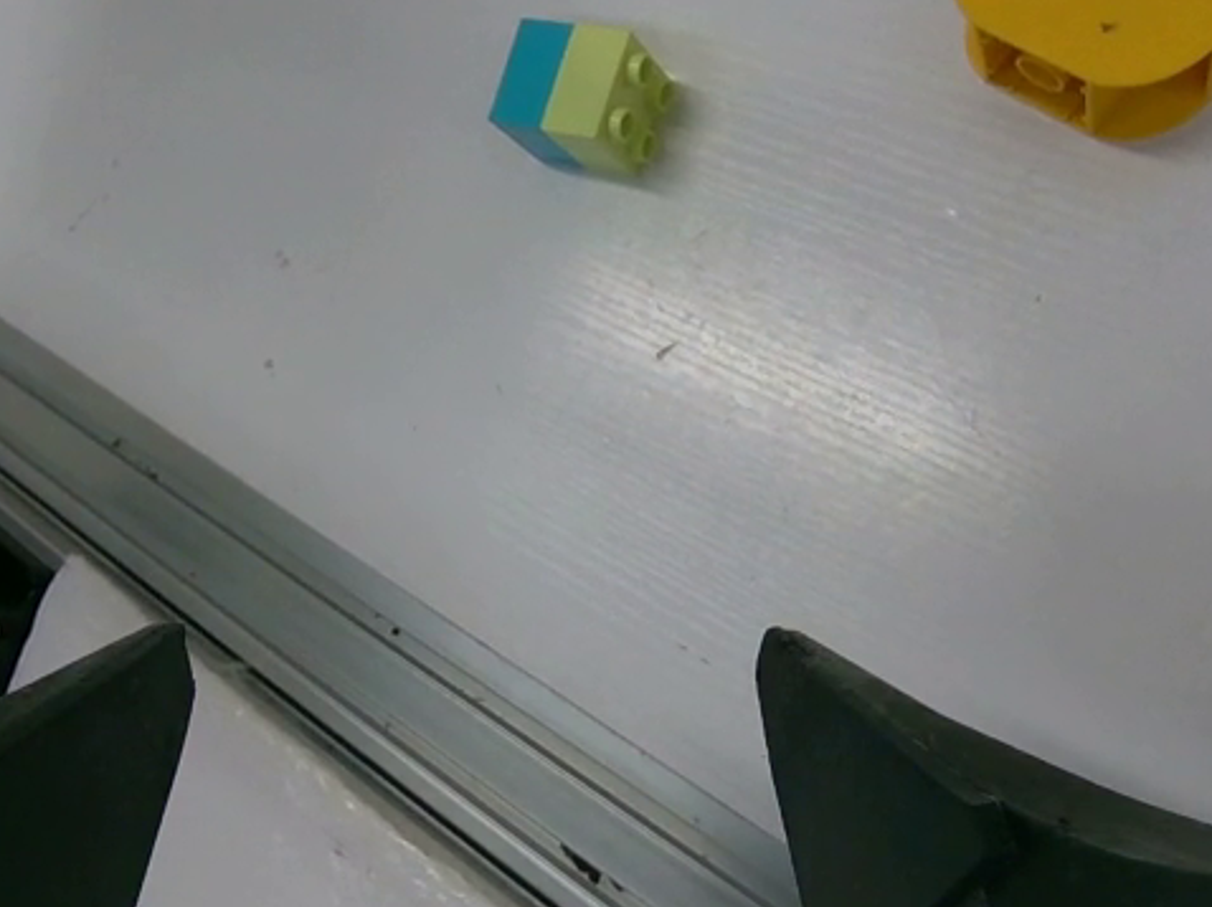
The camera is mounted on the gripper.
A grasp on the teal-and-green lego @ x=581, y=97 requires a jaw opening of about 5.1 cm.
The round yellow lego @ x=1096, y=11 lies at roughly 21.9 cm from the camera.
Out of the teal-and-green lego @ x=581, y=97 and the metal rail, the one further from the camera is the metal rail.
